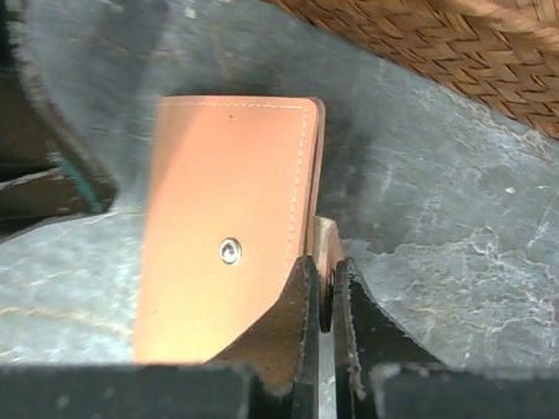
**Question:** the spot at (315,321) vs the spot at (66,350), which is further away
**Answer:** The spot at (66,350) is the more distant one.

